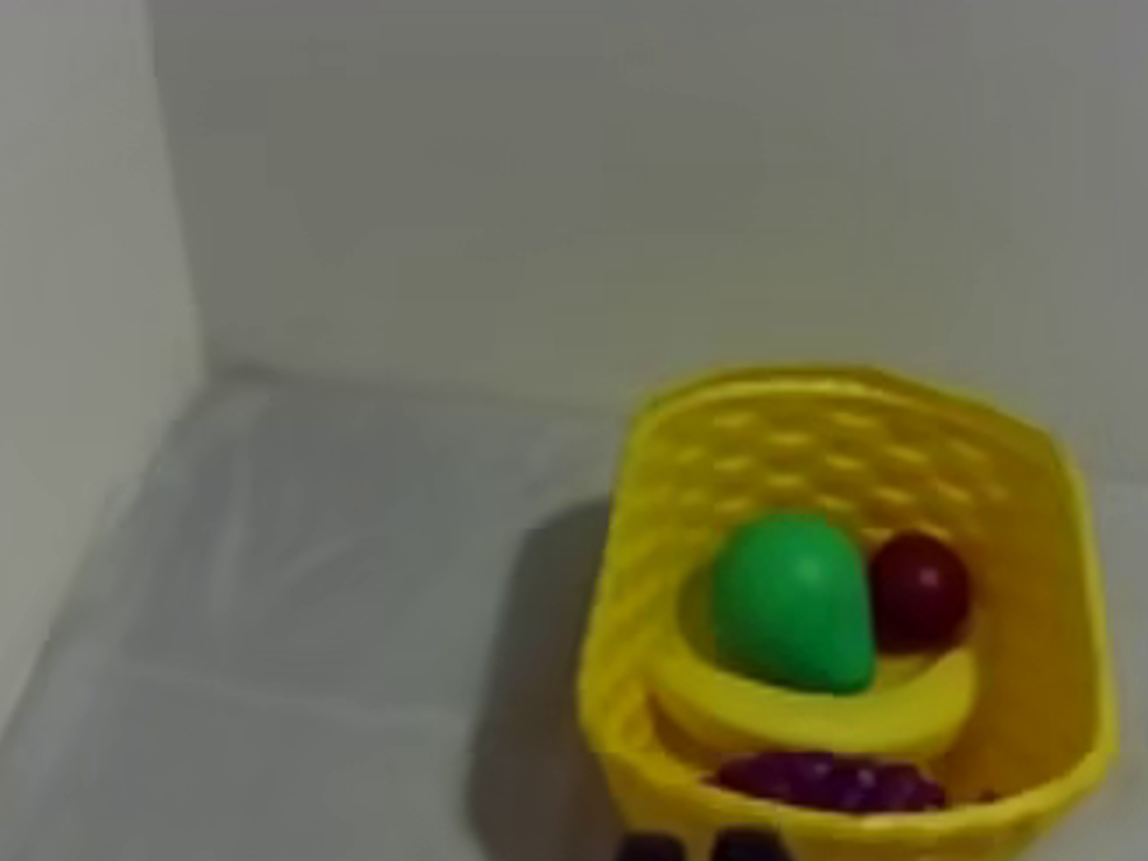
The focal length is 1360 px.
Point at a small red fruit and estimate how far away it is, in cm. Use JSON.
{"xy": [922, 593], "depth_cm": 59.8}
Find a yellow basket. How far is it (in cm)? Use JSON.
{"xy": [841, 442], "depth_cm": 61.4}
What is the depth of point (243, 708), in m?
0.595
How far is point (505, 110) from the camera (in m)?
0.645
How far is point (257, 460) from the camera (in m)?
0.716
